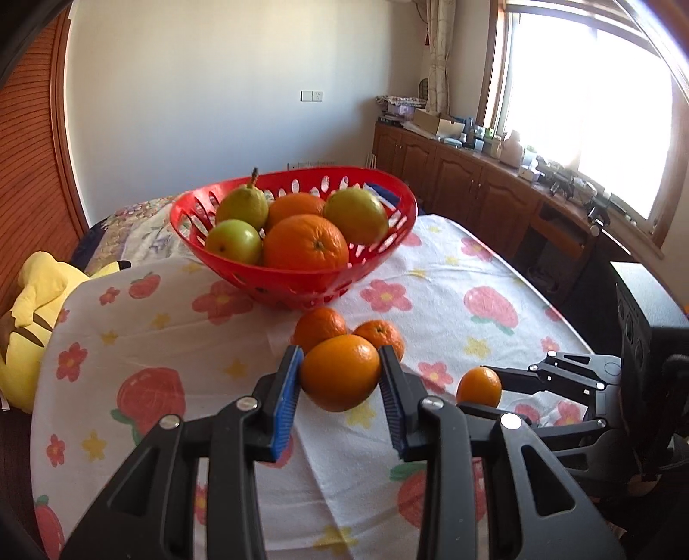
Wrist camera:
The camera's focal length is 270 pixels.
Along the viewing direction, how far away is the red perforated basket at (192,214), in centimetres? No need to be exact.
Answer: Approximately 24 cm.
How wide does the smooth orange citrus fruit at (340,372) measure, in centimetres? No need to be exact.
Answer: roughly 4 cm
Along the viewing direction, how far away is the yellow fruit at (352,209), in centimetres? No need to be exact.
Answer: That's 25 cm.
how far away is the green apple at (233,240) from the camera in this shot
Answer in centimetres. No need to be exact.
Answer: Around 20 cm.
